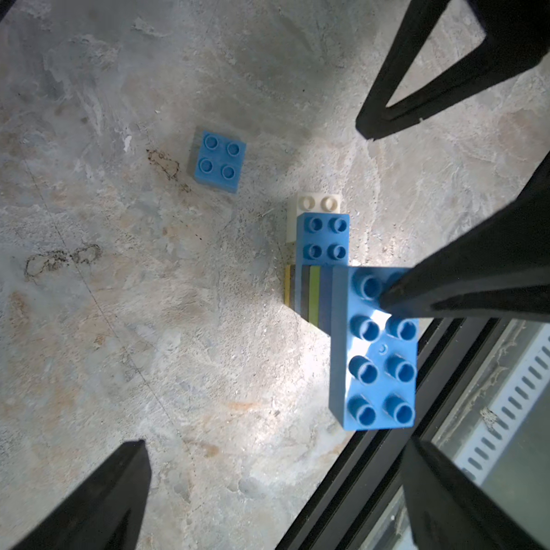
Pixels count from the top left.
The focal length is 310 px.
For alignment with the loose blue square brick @ (x=220, y=162), is a rightward move of the end effector required? (Y/N)
N.
How deep is the loose blue square brick @ (x=220, y=162) relative to the fingertips, in the gripper's pointing direction? Tell me briefly.
The loose blue square brick @ (x=220, y=162): 6.8 inches.
how far is the loose blue square brick @ (x=220, y=162) off the gripper line vertically in the hand cam
Tell me briefly.
Offset is 2.3 inches up.
